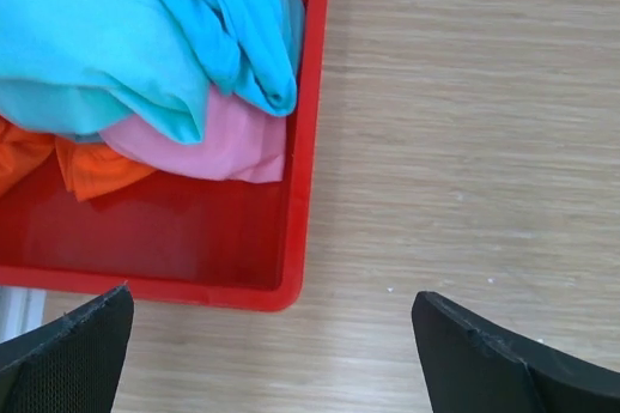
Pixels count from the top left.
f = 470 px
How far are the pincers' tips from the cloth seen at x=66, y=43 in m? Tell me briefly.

Right now, the cloth seen at x=66, y=43 is 0.195m from the gripper tips.

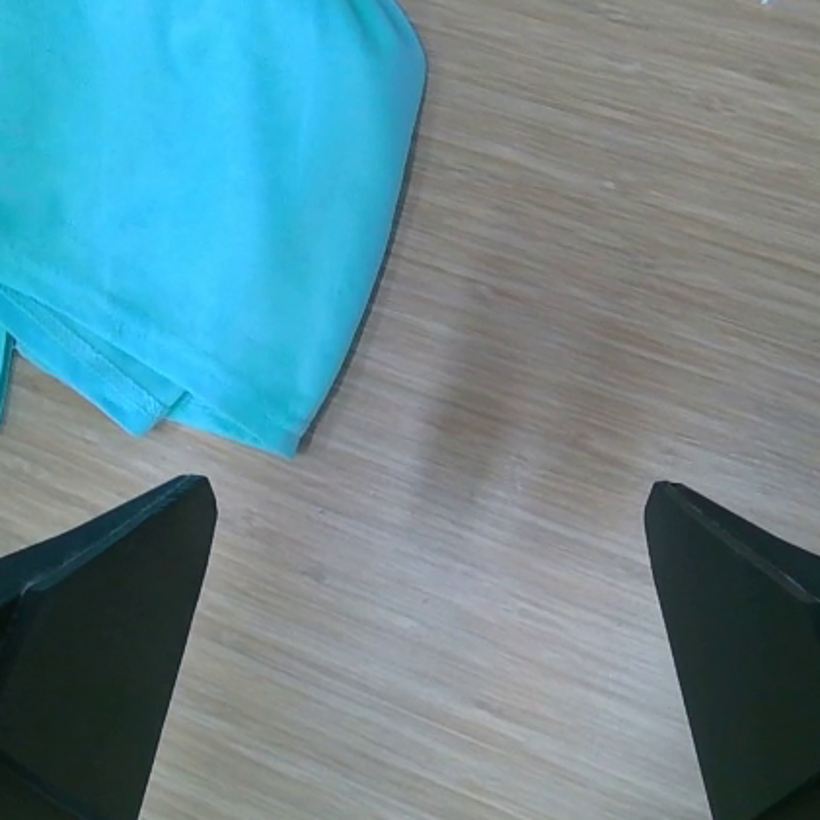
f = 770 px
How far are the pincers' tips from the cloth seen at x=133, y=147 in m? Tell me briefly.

Right now, the cloth seen at x=133, y=147 is 0.200m from the gripper tips.

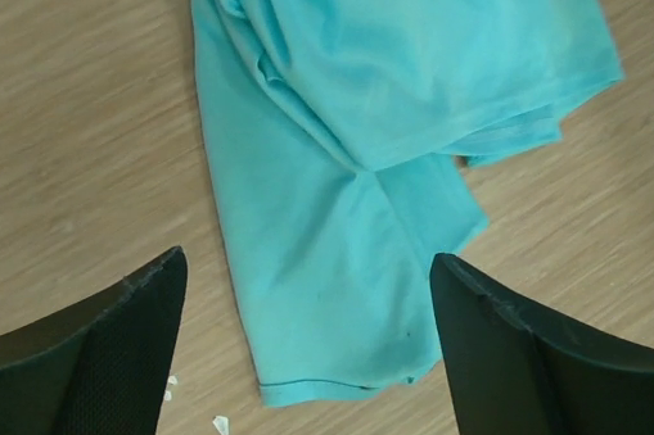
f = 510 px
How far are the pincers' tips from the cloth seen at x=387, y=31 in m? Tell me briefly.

Right now, the cloth seen at x=387, y=31 is 0.167m from the gripper tips.

